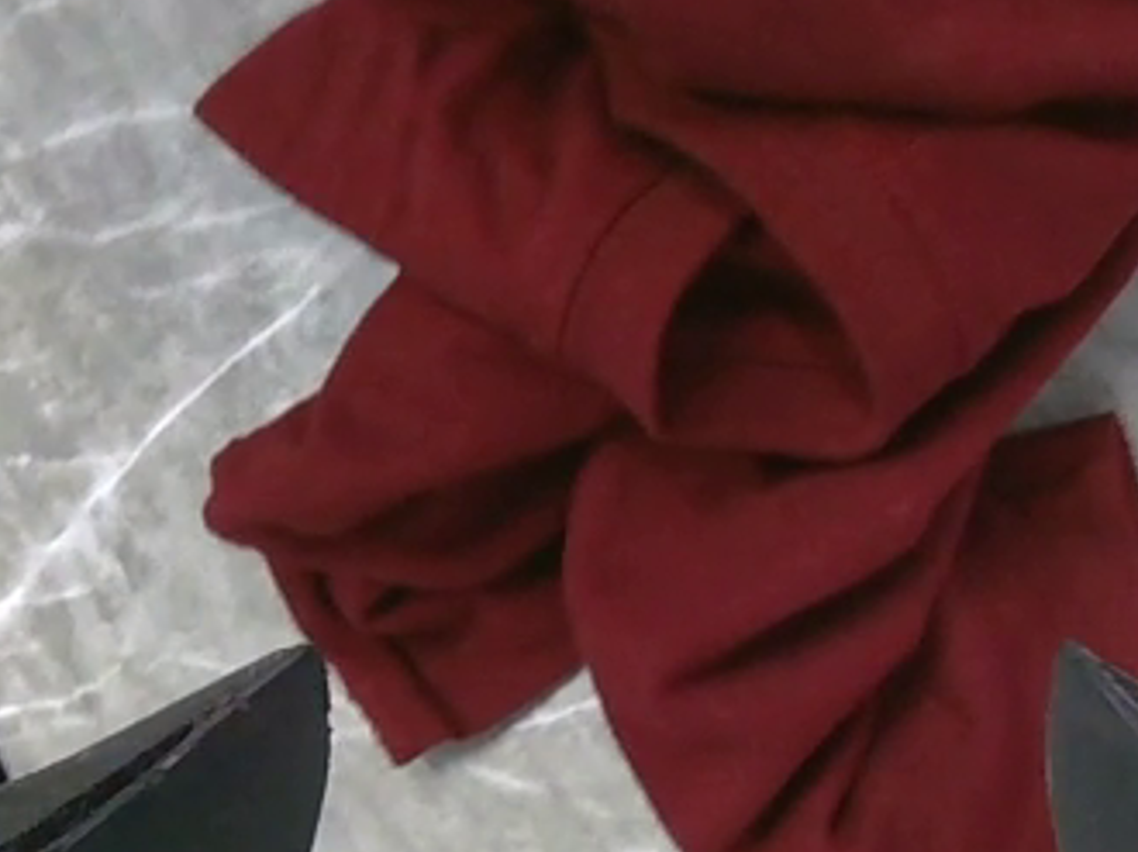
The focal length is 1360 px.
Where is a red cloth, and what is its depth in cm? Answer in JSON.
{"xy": [850, 22], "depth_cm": 19.0}
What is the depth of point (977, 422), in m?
0.23
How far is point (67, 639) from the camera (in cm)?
32.3
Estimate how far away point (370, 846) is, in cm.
29.9
